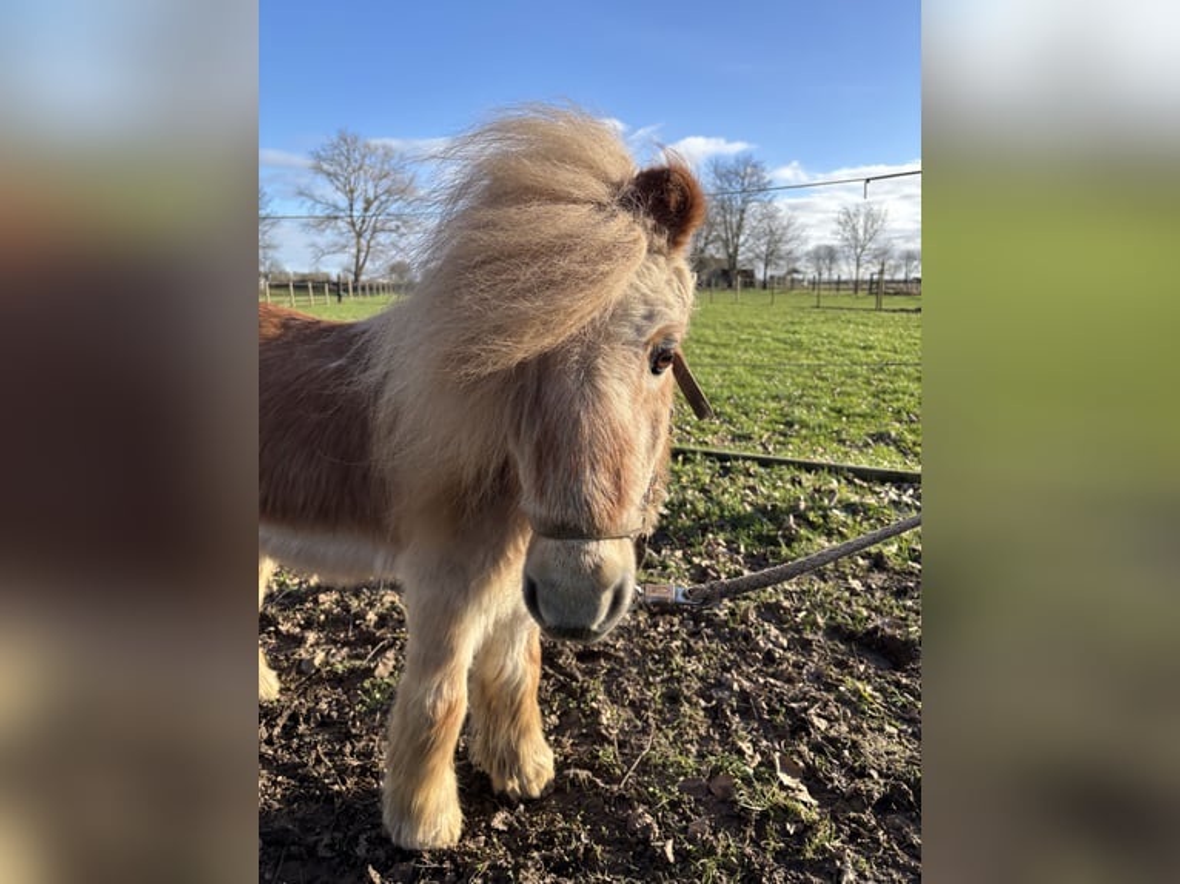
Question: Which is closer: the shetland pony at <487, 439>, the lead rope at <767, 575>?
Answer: the shetland pony

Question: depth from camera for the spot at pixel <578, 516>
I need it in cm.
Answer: 81.7 centimetres

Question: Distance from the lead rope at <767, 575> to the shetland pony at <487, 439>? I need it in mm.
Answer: 499 millimetres

